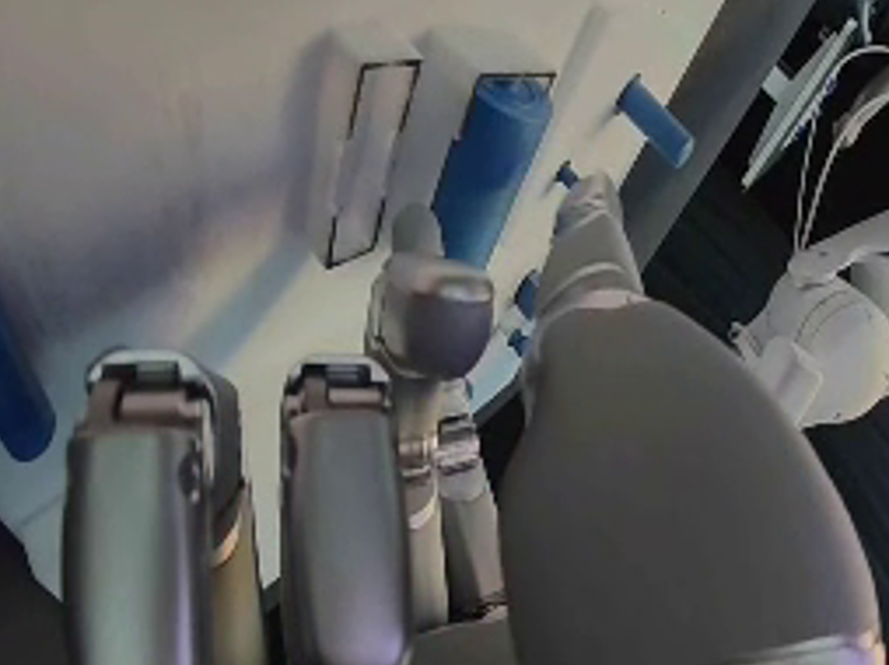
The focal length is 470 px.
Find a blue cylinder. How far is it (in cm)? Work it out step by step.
Location: (491, 166)
Endpoints: (453, 147), (524, 177)
Span in the image = sqrt((524 - 453)**2 + (177 - 147)**2) = 77 px
Real span ~ 2.4 cm
Depth = focal length * real span / span in the image = 470 * 2.4 / 77 = 14.6 cm
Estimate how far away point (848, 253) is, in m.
0.321
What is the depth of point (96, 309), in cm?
8.7
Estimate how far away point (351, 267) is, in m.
0.166
